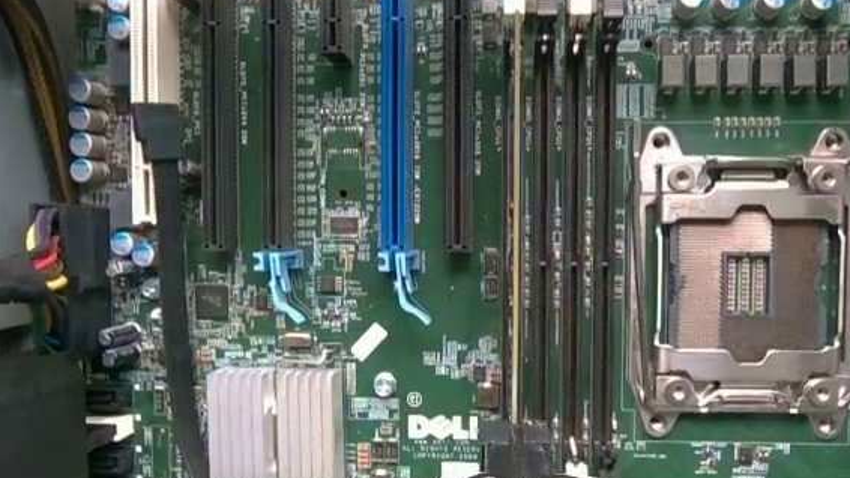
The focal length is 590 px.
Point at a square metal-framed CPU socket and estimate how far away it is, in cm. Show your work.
Position in the image: (745, 271)
Endpoints: (748, 157), (748, 412)
Size in the image = 412 - 157 = 255 px
Real size ≈ 8.4 cm
Depth = focal length · real size / size in the image = 590 · 8.4 / 255 = 19.4 cm
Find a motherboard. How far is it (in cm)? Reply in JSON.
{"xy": [526, 179], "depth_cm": 19.7}
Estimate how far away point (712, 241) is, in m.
0.19
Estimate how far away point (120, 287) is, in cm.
20.8
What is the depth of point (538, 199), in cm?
19.6
